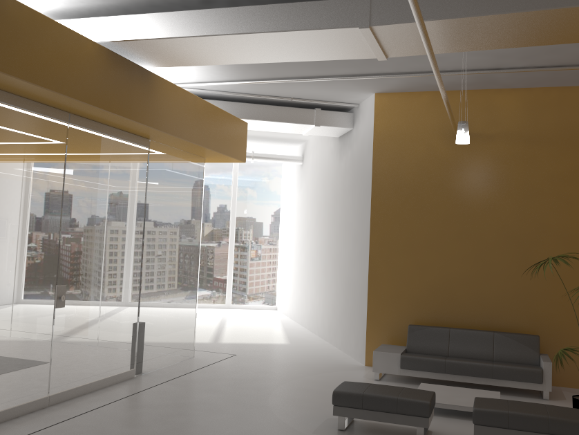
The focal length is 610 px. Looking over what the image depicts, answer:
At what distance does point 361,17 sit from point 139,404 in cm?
487

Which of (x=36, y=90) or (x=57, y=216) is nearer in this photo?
(x=36, y=90)

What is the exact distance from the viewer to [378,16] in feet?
19.0

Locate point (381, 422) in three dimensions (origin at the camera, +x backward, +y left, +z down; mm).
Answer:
(-6812, -1016, 2251)

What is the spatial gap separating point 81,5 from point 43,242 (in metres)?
2.71

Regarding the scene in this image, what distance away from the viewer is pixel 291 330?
13818 mm

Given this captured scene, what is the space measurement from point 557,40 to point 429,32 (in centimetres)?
131

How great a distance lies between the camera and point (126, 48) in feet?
22.7

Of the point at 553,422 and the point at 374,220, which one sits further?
the point at 374,220

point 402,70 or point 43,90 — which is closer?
point 43,90

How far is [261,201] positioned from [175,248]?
869 centimetres

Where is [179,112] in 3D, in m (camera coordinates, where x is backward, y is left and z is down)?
(-8.35, 1.51, -1.44)

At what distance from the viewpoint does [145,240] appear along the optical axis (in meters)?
8.57

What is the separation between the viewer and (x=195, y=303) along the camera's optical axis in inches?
397

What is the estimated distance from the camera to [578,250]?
9.10m

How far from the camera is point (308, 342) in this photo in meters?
12.2

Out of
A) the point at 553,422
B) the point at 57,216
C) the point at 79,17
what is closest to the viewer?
the point at 553,422

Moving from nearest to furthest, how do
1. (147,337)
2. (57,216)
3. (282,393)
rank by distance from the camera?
(57,216), (282,393), (147,337)

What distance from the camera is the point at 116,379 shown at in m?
8.03

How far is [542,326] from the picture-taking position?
9204mm

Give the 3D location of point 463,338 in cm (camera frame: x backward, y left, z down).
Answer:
(-916, -259, 180)

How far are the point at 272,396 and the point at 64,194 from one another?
3507 millimetres

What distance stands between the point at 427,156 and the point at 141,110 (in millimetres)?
4727
